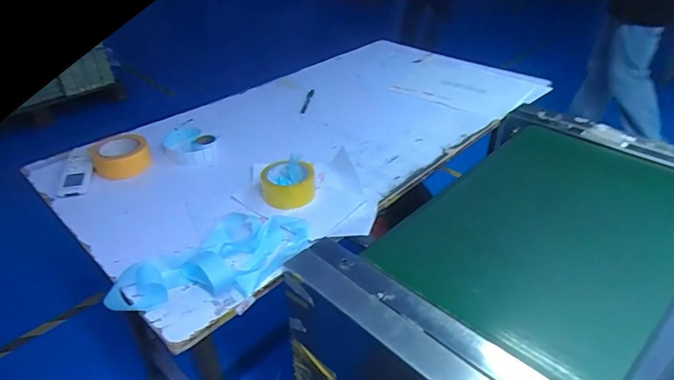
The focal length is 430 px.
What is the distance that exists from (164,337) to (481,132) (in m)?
0.810

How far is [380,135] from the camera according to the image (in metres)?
1.030

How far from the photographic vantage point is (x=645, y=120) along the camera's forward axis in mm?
2205

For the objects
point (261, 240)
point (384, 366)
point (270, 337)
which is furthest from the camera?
point (270, 337)

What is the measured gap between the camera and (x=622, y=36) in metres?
2.107

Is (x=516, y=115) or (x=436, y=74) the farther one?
(x=436, y=74)

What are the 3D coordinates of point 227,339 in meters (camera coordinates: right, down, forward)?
(-0.370, 0.504, 1.462)

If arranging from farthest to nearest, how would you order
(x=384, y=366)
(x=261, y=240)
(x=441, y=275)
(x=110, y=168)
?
(x=384, y=366) → (x=110, y=168) → (x=441, y=275) → (x=261, y=240)

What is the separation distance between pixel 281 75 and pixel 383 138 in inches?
19.07

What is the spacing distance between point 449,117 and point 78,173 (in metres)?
0.863

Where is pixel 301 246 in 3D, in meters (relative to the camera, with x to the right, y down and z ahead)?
(-0.055, 0.088, 0.674)

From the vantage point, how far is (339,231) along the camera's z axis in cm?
70.4

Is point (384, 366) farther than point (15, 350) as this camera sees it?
No

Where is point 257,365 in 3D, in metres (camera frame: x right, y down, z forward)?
(-0.271, 0.598, 1.478)

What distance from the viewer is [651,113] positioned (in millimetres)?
2171

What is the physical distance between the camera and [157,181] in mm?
925

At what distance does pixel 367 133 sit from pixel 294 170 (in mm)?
287

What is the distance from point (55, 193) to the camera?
2.720 feet

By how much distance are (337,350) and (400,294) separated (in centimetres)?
46.1

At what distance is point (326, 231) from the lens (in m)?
0.717

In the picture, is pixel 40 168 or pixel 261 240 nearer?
pixel 261 240

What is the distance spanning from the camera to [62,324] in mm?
1485

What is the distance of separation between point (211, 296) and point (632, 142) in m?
0.912
